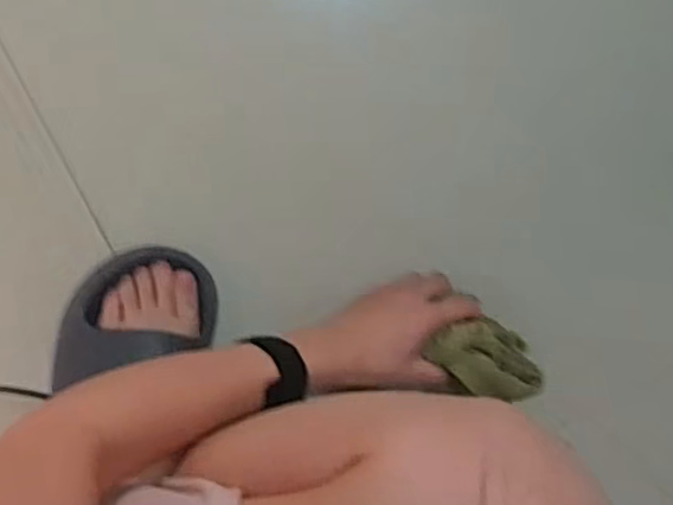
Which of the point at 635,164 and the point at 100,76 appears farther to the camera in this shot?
the point at 635,164

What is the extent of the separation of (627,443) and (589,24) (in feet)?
1.766

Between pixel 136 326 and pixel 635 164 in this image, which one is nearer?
pixel 136 326

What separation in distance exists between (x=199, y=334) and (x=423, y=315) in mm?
184

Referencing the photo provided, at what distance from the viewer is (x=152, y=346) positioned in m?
0.613

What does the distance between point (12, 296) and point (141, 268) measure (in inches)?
4.82

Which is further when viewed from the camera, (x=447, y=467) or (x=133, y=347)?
(x=133, y=347)

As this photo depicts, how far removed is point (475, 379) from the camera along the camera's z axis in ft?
1.965

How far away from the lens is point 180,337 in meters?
0.616

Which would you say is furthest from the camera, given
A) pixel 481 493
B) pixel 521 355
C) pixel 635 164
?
pixel 635 164

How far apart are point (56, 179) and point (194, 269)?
137 millimetres

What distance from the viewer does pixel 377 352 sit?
1.846 feet

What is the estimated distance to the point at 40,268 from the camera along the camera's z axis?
2.098ft

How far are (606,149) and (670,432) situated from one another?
1.186 ft

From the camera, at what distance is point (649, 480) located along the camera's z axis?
0.951m

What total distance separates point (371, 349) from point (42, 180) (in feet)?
1.009

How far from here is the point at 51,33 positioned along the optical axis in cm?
63.0

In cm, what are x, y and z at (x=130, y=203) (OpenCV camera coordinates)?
(-18.1, -4.3, 66.4)

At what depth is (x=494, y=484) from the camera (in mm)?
318

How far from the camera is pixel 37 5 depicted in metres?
0.621

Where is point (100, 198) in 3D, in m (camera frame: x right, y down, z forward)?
(-0.202, -0.046, 0.645)

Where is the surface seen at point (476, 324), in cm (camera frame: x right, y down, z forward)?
(10.9, 5.6, 59.7)

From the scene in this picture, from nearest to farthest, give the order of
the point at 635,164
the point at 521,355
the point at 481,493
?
the point at 481,493 < the point at 521,355 < the point at 635,164
